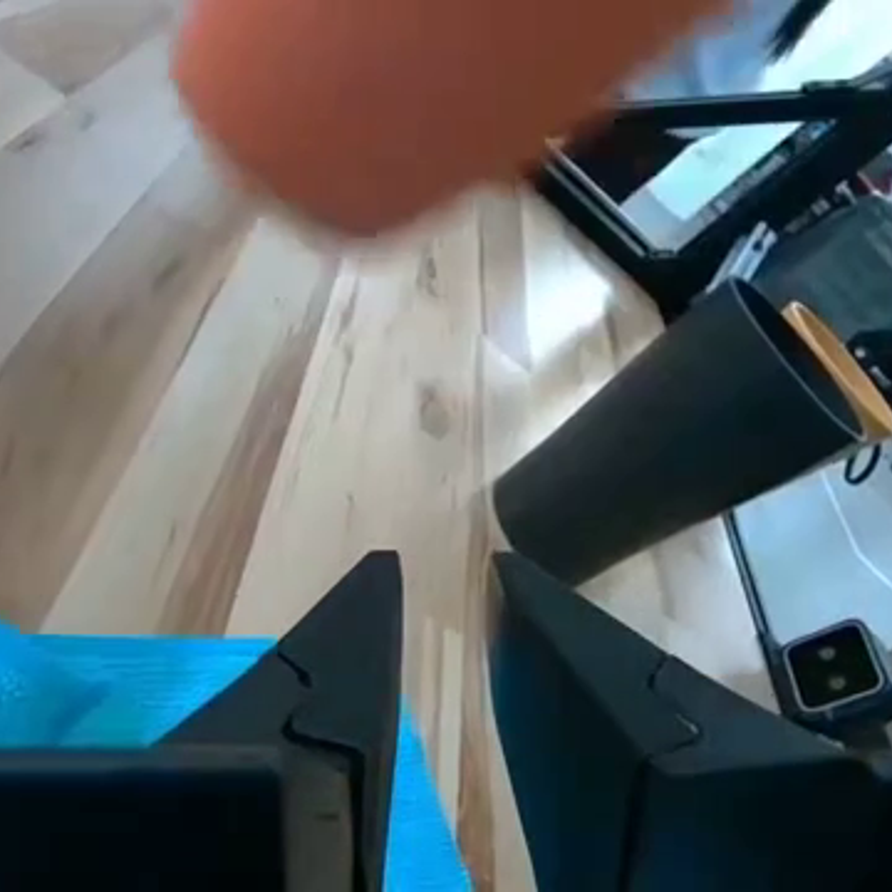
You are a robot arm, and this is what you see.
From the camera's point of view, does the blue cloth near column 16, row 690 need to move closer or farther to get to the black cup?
farther
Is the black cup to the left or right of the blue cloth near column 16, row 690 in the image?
right
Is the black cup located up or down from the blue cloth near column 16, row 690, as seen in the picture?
up
